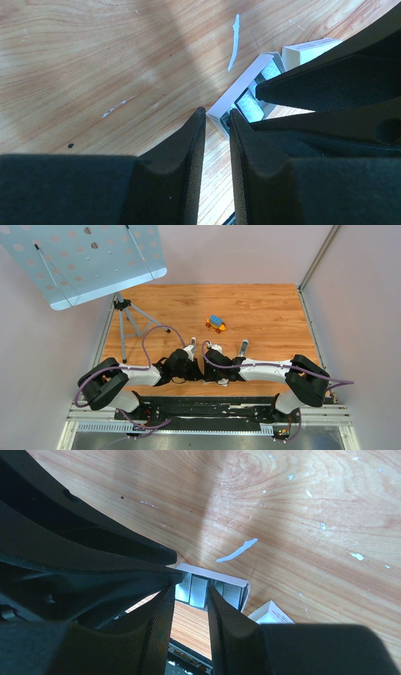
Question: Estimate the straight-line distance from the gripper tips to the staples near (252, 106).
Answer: 2.5 centimeters.

